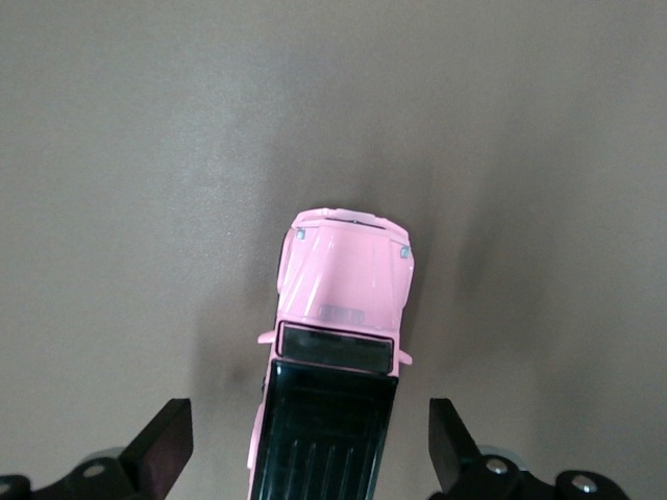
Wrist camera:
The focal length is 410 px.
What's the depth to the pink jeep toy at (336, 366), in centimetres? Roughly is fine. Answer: 13
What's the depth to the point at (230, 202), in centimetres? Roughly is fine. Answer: 17
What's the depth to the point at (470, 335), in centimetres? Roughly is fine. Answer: 18
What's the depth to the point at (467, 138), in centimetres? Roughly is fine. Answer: 17
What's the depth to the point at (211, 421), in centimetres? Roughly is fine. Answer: 18
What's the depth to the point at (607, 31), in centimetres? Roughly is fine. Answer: 17
